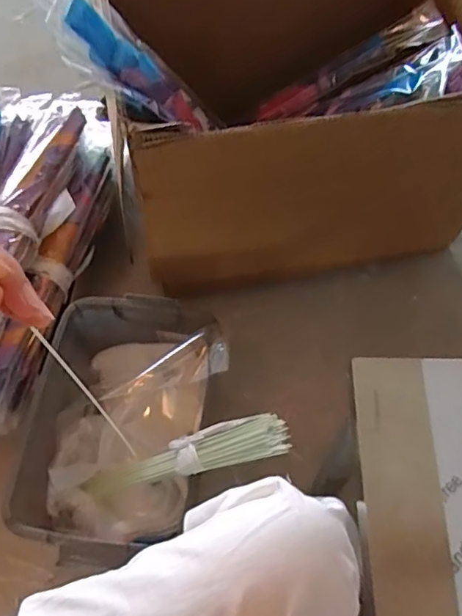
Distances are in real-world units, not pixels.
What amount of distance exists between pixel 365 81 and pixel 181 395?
0.653m

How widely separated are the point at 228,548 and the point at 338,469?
28.9 cm

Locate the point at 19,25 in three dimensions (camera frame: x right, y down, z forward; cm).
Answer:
(-58.2, -77.4, 150.8)

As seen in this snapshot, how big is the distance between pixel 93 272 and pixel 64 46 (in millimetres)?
490

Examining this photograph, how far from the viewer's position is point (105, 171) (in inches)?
42.49

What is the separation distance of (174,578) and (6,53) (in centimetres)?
165.2

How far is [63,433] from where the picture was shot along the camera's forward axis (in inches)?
32.52

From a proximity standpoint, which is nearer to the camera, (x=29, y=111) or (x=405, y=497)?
(x=405, y=497)

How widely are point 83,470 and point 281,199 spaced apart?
0.533m

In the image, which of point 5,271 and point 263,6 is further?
point 263,6

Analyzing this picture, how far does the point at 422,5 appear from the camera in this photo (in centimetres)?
97.5

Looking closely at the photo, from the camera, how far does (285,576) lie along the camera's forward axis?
34.0cm

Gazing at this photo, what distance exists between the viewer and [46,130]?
3.414ft

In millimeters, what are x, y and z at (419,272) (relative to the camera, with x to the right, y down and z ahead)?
(369, -68, 1075)

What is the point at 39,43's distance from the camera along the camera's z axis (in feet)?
5.084

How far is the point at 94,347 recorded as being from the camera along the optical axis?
934 millimetres

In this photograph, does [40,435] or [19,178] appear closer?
[40,435]

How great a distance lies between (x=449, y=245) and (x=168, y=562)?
90.7 centimetres

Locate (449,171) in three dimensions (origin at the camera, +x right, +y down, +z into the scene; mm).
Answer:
(357, -222, 902)

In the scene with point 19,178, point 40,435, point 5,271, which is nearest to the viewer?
point 5,271

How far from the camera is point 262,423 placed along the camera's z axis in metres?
0.654

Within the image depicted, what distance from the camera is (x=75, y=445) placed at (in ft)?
2.750

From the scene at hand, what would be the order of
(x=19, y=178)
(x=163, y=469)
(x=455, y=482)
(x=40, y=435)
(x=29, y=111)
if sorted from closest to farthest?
(x=455, y=482) < (x=163, y=469) < (x=40, y=435) < (x=19, y=178) < (x=29, y=111)
